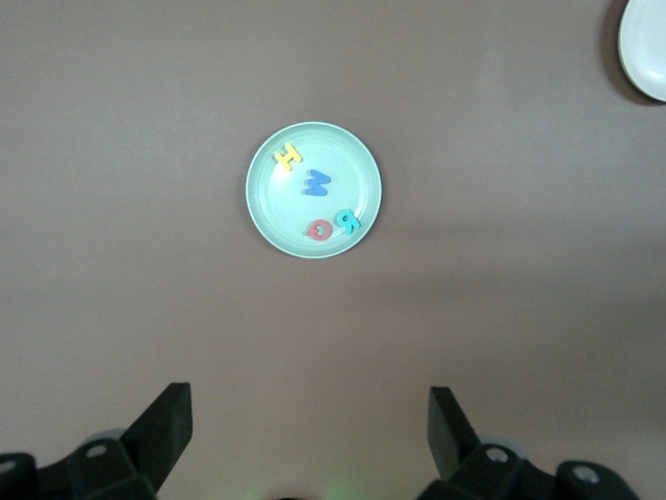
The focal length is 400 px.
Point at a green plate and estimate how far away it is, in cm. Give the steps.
Position in the image: (361, 175)
Opposite edges: (245, 190), (381, 190)
Apparent size = 381 - 245 = 136 px
Physical size ≈ 20.0 cm
Depth = focal length * physical size / apparent size = 400 * 20.0 / 136 = 58.8 cm
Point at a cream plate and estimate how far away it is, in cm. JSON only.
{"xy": [647, 53], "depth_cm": 60.5}
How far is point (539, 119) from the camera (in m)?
0.616
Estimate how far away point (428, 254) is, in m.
0.646
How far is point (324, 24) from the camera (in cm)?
57.6
